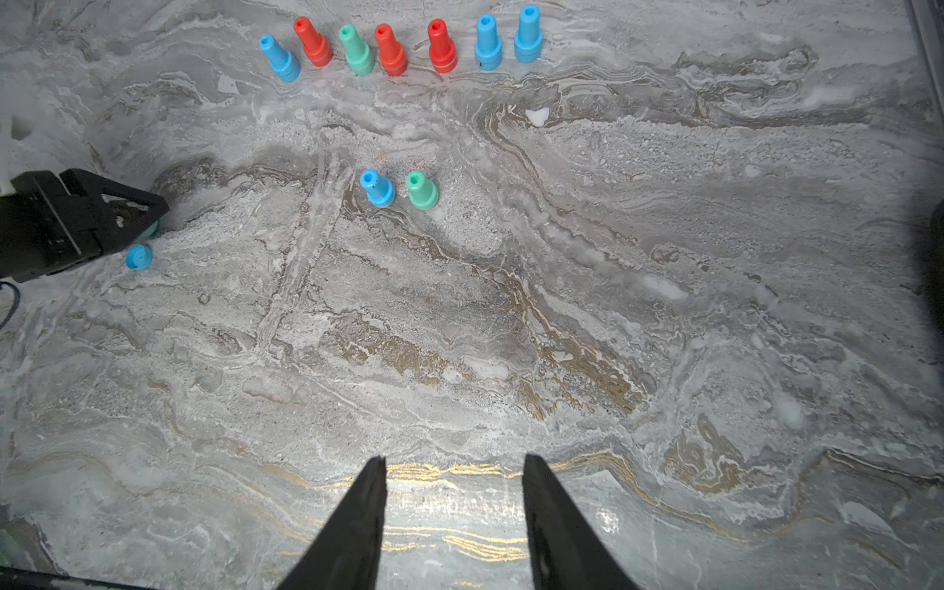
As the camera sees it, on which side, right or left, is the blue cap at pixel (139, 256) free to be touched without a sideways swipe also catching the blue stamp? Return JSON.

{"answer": "left"}

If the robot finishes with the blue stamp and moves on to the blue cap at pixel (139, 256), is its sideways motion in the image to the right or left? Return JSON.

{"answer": "left"}

